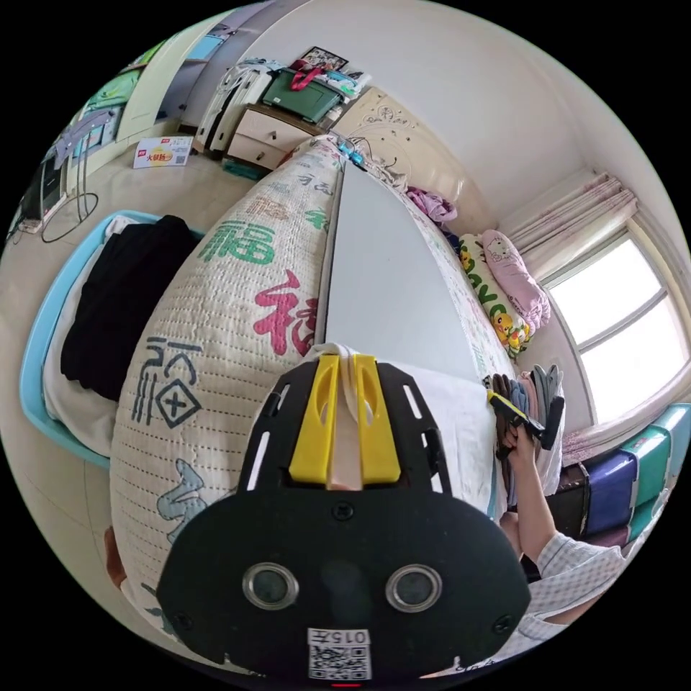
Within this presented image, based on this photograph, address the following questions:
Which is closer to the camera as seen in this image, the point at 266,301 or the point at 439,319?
the point at 266,301

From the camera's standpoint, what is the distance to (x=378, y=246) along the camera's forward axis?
1.708 feet

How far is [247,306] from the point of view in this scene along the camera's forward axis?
0.23m

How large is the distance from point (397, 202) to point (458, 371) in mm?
1238

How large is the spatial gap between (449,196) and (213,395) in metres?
2.92

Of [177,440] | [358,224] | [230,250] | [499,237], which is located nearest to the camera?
[177,440]

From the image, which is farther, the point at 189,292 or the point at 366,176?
the point at 366,176

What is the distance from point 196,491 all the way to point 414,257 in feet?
2.75

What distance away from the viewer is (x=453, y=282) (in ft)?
3.29

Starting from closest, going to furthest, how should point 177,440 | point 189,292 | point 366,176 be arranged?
point 177,440 < point 189,292 < point 366,176

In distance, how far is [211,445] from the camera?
0.14 metres

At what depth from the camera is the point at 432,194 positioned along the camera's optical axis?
173.7 centimetres

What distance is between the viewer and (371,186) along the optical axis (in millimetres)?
925

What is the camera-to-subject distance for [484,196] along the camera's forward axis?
72.39 inches

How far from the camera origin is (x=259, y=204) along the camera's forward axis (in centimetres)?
34.8

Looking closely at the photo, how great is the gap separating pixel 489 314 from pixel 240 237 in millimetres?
1773

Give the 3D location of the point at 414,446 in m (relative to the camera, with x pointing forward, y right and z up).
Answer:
(0.069, 0.025, -0.035)

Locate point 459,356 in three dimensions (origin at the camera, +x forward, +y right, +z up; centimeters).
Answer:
(54.7, 32.8, -1.2)

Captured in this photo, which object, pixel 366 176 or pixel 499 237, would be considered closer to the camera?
pixel 366 176

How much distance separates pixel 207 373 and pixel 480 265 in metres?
2.15

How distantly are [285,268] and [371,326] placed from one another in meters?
0.17

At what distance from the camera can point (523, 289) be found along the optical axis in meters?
1.22

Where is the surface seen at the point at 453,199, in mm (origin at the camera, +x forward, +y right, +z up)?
(1885, 1297, 1900)
